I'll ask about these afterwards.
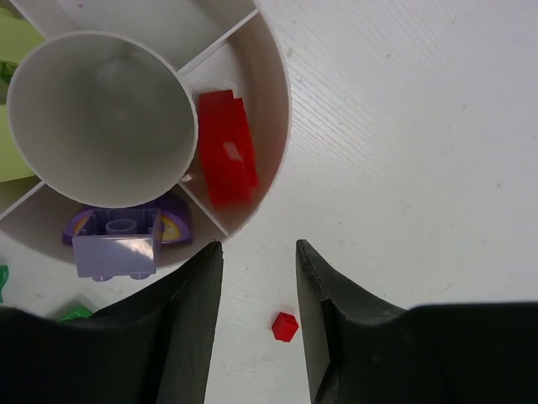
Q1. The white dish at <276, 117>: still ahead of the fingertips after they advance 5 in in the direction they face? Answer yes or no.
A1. no

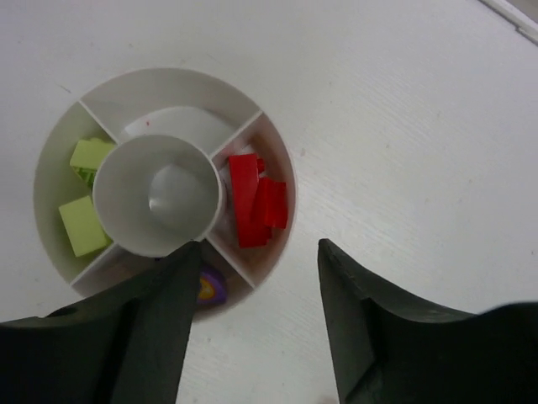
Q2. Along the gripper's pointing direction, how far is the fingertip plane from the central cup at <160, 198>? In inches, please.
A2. ~3.3 in

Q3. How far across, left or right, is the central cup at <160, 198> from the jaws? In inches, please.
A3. left by 3.1 in

